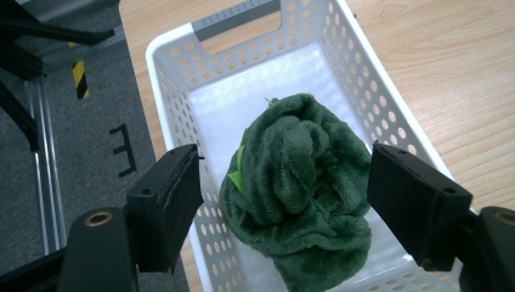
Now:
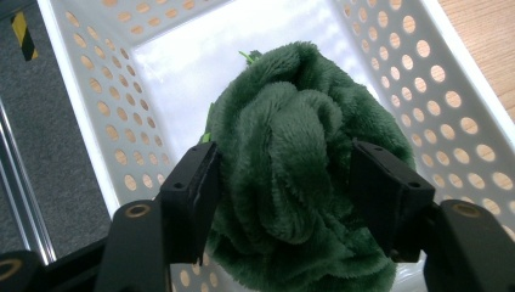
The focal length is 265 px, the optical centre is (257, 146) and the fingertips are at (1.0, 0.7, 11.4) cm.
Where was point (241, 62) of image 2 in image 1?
[265, 105]
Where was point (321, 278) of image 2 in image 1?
[311, 246]
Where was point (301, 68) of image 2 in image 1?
[304, 109]
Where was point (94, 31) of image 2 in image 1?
[170, 80]
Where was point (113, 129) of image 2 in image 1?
[181, 142]
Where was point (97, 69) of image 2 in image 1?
[172, 104]
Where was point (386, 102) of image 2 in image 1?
[367, 137]
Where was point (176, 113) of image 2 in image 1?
[216, 138]
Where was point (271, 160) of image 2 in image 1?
[281, 155]
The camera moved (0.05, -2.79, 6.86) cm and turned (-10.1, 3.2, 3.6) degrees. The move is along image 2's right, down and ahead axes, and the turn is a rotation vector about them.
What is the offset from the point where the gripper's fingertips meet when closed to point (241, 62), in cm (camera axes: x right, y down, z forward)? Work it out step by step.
Match in image 1: (265, 105)
Lens distortion: small
With the camera's turn undone = (265, 105) rotated by (10.1, -3.2, -3.6) degrees = (246, 55)
Shift in y = 55 − 62 = -7 px, too small to triangulate
Estimated depth ≈ 19.8 cm
Right of the camera = (x − centre x) × depth ÷ focal length = (241 − 257) × 19.8 ÷ 265 = -1.2 cm
Down from the camera = (y − centre y) × depth ÷ focal length = (62 − 146) × 19.8 ÷ 265 = -6.3 cm
Offset = (right, down, depth) − fingertips = (-1.2, -6.3, 19.8) − (1.0, 0.7, 11.4) = (-2.2, -7.0, 8.4) cm
If I closed now, would that point be between the fingertips? no
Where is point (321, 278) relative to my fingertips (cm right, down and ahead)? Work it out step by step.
Match in image 1: (311, 246)
Lens distortion: small
With the camera's turn undone = (311, 246) rotated by (10.1, -3.2, -3.6) degrees = (298, 192)
Shift in y = 192 − 278 = -86 px
Pixels from centre = 192 − 146 = 46 px
Depth = (focal length × move down − pixels from centre × move ahead) ÷ shift = (265 × (-2.79) − 46 × 6.86) ÷ (-86) = (-739.35 − 315.56) ÷ (-86) = -1054.91 ÷ (-86) = 12.3 cm
Right of the camera = (x − centre x) × depth ÷ focal length = (321 − 257) × 12.3 ÷ 265 = 3.0 cm
Down from the camera = (y − centre y) × depth ÷ focal length = (278 − 146) × 12.3 ÷ 265 = 6.1 cm
Offset = (right, down, depth) − fingertips = (3.0, 6.1, 12.3) − (1.0, 0.7, 11.4) = (2.0, 5.4, 0.9) cm
If I closed now, would that point be between the fingertips? no
